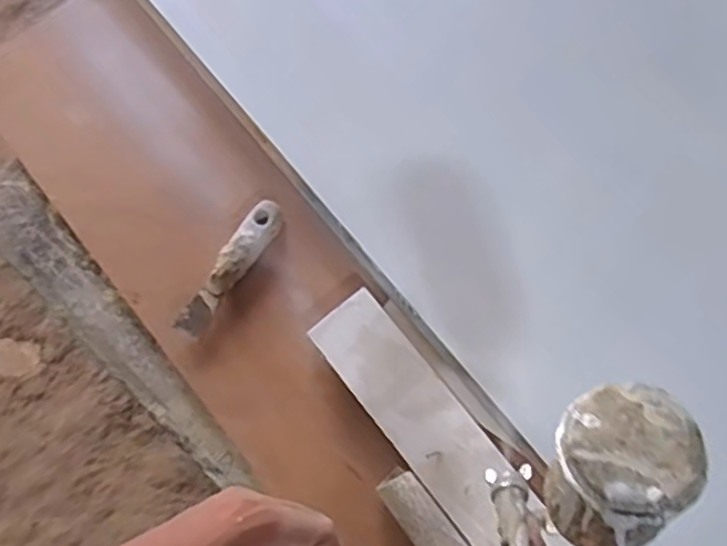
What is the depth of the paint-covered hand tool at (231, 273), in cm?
69.1
